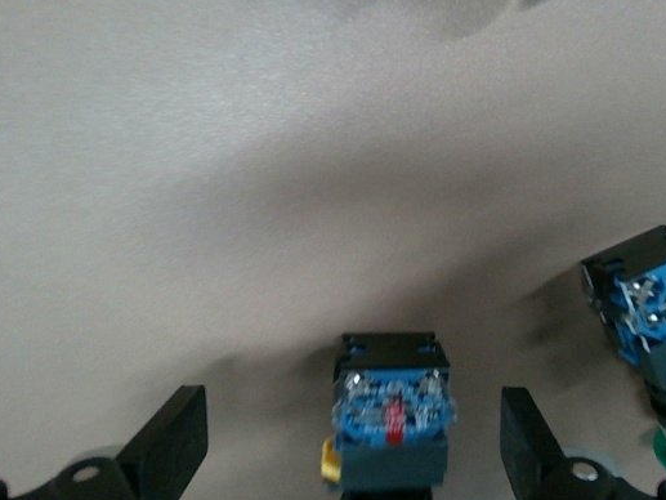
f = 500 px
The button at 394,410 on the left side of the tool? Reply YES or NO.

NO

